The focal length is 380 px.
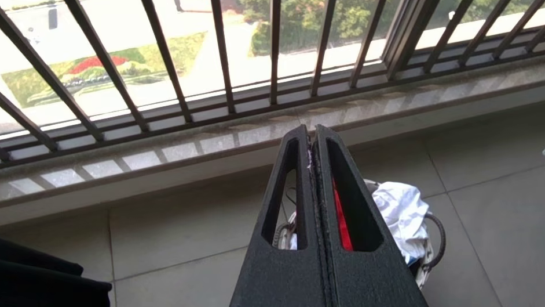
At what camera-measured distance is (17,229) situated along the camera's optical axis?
1334mm

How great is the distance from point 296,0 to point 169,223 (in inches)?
34.65

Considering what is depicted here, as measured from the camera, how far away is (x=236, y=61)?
113.0 centimetres

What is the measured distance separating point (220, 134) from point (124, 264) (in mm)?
578

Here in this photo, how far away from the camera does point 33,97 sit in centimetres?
99.8

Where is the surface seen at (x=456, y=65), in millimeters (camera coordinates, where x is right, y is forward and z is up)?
(648, 1307, 310)

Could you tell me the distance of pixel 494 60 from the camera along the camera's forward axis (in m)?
1.320

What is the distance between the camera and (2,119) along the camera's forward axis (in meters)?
1.043

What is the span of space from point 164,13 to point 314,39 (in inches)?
18.23

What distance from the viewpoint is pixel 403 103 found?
4.224 ft

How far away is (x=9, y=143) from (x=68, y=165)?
170 mm

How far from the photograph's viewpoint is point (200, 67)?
1106 millimetres

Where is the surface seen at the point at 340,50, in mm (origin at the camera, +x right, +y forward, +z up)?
(225, 1242, 340)

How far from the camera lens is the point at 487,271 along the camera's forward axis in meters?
1.306

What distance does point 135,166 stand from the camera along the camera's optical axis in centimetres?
117.1

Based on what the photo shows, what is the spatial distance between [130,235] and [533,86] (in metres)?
1.560

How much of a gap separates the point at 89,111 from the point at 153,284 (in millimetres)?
619

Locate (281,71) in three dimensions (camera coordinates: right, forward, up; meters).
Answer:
(0.030, 1.239, 0.272)
